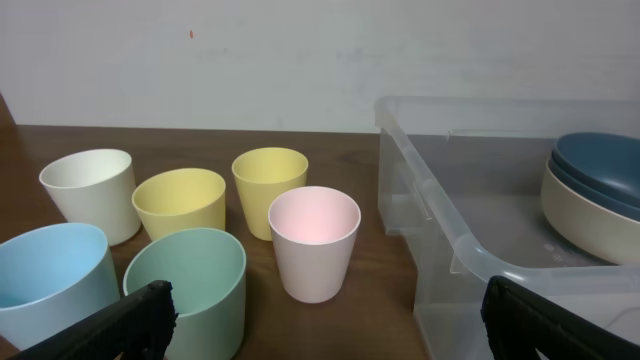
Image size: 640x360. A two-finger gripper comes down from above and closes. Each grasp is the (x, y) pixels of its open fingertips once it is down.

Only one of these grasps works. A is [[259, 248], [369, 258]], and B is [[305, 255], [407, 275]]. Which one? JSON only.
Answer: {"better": "A", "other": "slips"}

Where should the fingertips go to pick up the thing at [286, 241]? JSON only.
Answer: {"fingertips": [[262, 264], [365, 260]]}

